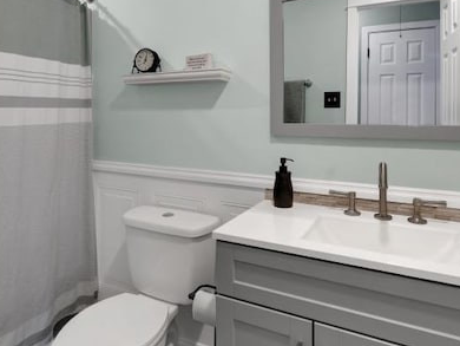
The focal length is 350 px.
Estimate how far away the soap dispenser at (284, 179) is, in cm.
147.1
